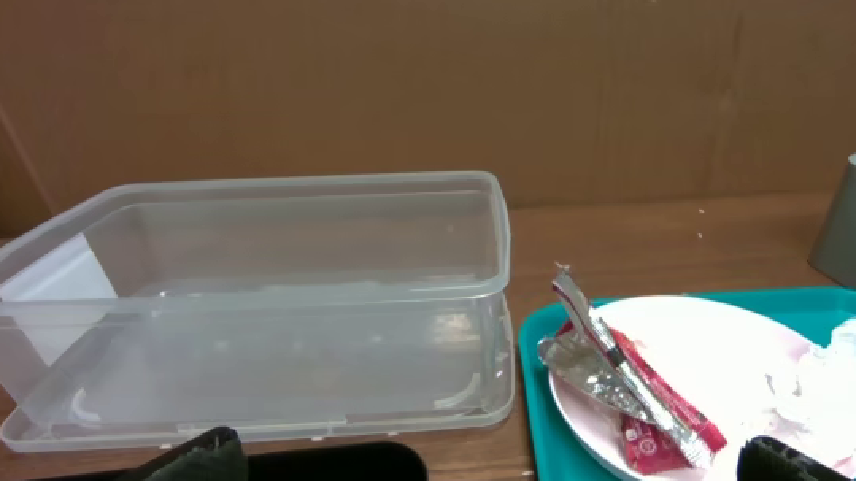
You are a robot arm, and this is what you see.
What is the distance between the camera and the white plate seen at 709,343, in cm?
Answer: The photo places the white plate seen at 709,343 at a depth of 37.0 cm.
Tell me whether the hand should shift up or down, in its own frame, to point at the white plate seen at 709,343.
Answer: To aim directly at the white plate seen at 709,343, the end effector must shift, in its own frame, down.
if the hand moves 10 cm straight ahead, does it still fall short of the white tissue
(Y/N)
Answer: Y
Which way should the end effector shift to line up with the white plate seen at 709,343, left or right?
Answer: The white plate seen at 709,343 lies to the gripper's right.
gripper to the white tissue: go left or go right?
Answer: To reach the white tissue, the hand has to go right.
